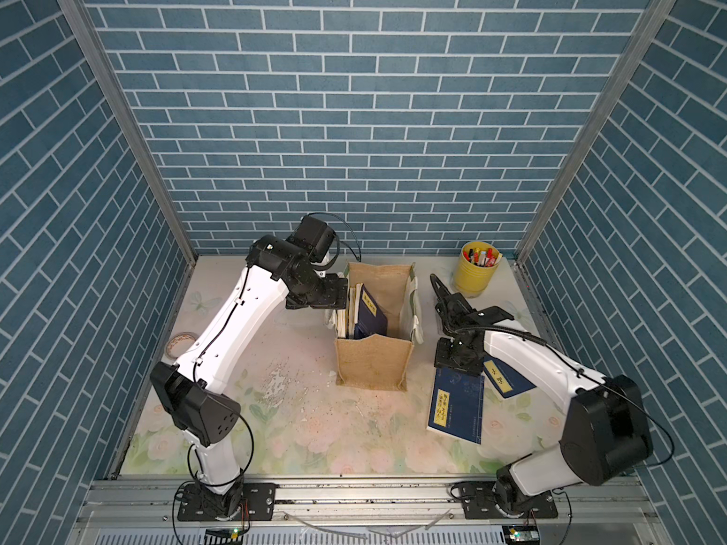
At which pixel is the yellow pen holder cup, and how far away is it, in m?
(478, 261), 1.065 m
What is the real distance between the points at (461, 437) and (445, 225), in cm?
66.9
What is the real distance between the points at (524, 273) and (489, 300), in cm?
25.3
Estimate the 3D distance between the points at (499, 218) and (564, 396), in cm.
80.1
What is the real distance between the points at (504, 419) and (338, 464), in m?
0.435
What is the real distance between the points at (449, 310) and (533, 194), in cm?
62.5
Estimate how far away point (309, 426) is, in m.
0.860
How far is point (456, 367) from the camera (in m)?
0.771
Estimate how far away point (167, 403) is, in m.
0.473
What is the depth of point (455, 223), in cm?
116.6
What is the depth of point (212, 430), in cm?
47.0
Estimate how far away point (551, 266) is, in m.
1.103
